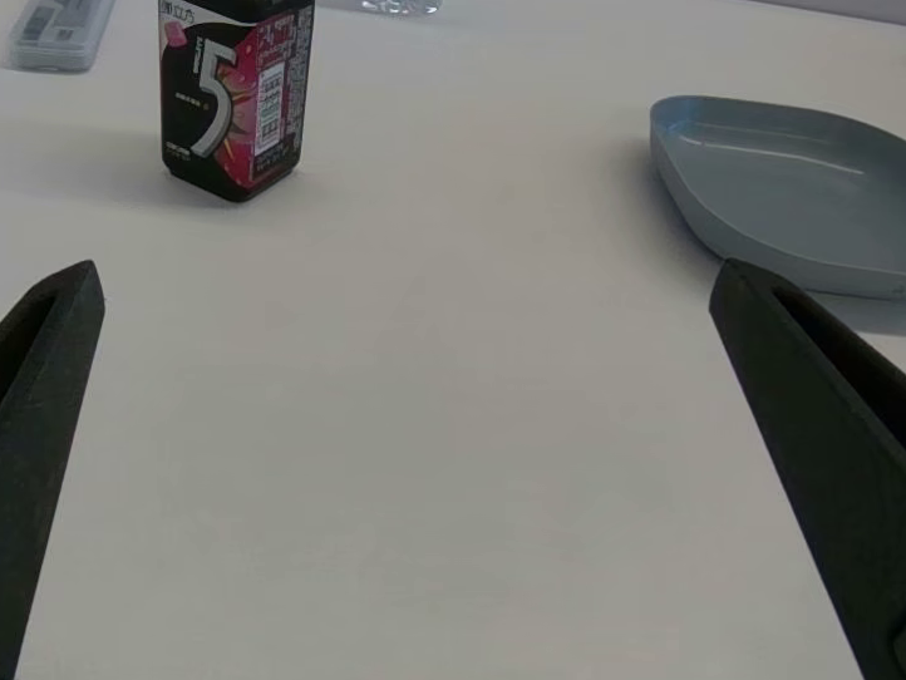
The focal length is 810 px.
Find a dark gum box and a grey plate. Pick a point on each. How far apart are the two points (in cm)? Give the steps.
Dark gum box: at (235, 69), depth ≈ 27.3 cm
Grey plate: at (828, 200), depth ≈ 36.8 cm
Difference across the image ≈ 25.9 cm
Depth difference = 36.8 - 27.3 = 9.5 cm
Straight-line distance = √(difference across the image² + depth difference²) = √(25.9² + 9.5²) = 27.6 cm
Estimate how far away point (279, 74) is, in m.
0.287
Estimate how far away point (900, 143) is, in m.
0.375
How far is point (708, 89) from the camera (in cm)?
45.7
